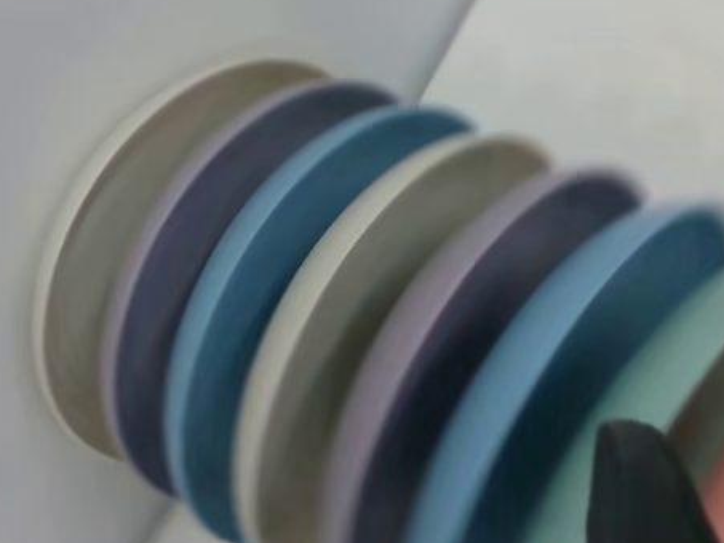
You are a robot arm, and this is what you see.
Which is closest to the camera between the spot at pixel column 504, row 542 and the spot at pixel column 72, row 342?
The spot at pixel column 504, row 542
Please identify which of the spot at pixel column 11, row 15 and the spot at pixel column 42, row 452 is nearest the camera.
The spot at pixel column 11, row 15
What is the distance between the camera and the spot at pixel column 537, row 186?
332 millimetres
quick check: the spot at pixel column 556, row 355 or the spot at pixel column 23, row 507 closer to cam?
The spot at pixel column 556, row 355
